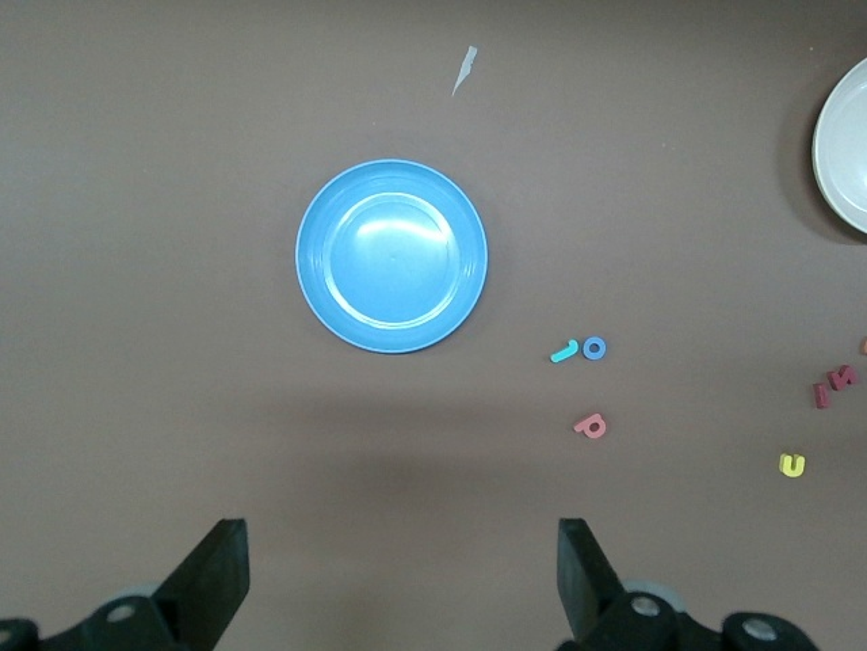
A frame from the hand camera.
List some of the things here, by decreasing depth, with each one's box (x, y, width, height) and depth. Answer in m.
pink letter: [573, 414, 34, 24]; 0.579 m
pink letter: [813, 384, 16, 26]; 0.574 m
pink letter: [828, 365, 31, 26]; 0.570 m
blue plate: [295, 160, 193, 193]; 0.557 m

